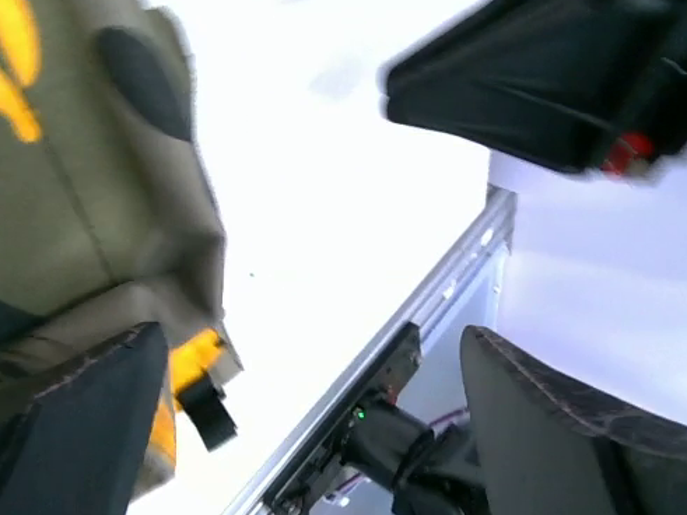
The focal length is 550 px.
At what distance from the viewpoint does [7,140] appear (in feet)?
0.454

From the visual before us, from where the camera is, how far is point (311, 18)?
0.260 metres

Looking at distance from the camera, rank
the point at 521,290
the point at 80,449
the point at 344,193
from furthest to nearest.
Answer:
the point at 521,290 → the point at 344,193 → the point at 80,449

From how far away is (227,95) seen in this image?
0.236 metres

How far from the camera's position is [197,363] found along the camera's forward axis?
0.226 m

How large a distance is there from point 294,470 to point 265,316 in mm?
160

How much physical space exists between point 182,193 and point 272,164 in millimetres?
96

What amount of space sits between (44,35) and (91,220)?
5.2 centimetres

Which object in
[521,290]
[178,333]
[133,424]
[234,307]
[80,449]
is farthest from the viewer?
[521,290]

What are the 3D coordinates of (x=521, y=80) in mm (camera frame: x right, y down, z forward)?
(60, -59, 187)

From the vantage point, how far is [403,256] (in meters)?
0.437

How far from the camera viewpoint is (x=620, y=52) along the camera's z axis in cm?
17.1

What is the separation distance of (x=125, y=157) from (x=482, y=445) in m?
0.130

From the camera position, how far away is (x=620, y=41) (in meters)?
0.168

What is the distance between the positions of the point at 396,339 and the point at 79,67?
1.233 feet

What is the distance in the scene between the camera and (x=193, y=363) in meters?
0.225

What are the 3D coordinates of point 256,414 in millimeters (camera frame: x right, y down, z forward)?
(-56, 101, 349)

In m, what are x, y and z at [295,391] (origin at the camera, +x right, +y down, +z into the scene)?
(-0.033, 0.093, 0.377)

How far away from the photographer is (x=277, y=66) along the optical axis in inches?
9.97

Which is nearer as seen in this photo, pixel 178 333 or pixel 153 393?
pixel 153 393

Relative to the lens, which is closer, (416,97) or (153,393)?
(153,393)

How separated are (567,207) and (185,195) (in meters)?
0.464

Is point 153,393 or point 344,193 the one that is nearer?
point 153,393
